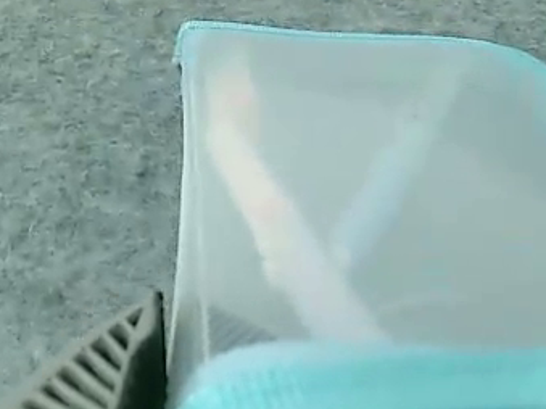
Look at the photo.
- how far the point at x=166, y=131 from the point at x=91, y=245
[centimetres] Format: JSON
- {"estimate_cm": 5.1}
- Estimate how far from the lens the point at x=134, y=71 is. [centimetres] Format: JSON
- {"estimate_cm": 26.9}
- Would you say the point at x=52, y=189 sits under 20 cm away from the camera? Format: JSON
- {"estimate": false}
- Where along the depth axis is the point at x=5, y=337, counting from the camera? [centimetres] Format: JSON
- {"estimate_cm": 20.8}
- Length of the straight line joining the point at x=111, y=65 and the point at x=52, y=189? [centimetres] Format: JSON
- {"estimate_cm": 5.8}
- Okay, the point at x=91, y=245 versus the point at x=111, y=65: which one's closer to the camera? Format: JSON
- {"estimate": "point at x=91, y=245"}
- In this image, is the point at x=118, y=198 over 19 cm away from the camera? Format: JSON
- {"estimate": true}
